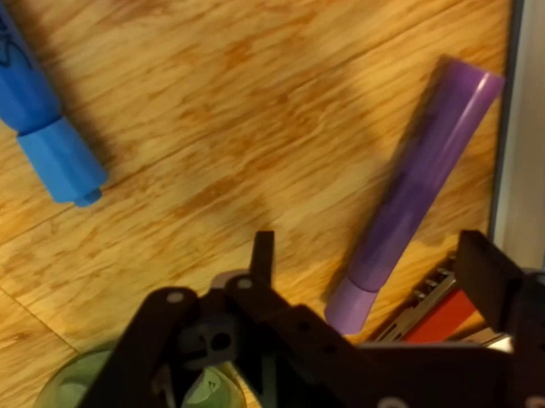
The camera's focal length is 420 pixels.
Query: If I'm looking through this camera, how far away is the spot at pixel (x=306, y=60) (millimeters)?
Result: ~138 mm
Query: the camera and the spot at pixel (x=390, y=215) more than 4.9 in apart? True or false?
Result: true
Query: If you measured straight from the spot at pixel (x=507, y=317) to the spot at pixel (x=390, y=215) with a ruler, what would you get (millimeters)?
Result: ~52 mm
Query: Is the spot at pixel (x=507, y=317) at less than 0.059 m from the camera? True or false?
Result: false
